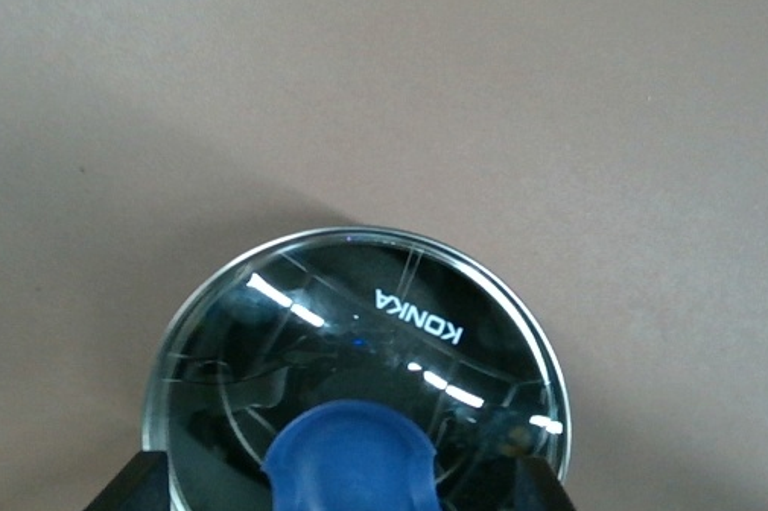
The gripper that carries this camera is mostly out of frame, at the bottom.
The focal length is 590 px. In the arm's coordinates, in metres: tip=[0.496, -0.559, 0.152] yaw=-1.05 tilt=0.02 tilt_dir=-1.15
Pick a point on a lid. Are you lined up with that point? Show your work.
Lid: at (387, 320)
Where the gripper would land: (346, 449)
Gap right in the image ~ 0.015 m
Gap up in the image ~ 0.033 m
Image right, in the arm's axes = (cos(yaw), sin(yaw)) = (cos(-1.05), sin(-1.05)) = (0.498, -0.867)
Image up, in the arm's axes = (-sin(yaw), cos(yaw)) = (0.867, 0.498)
Move = gap right * image right + gap up * image up = 0.015 * (0.498, -0.867) + 0.033 * (0.867, 0.498) = (0.036, 0.003) m
Target = tip + move = (0.496, -0.559) + (0.036, 0.003) = (0.532, -0.556) m
Length of the move = sqrt(0.036**2 + 0.003**2) = 0.036 m
Lined up (within 0.02 m)? 0.036 >= 0.02, so no
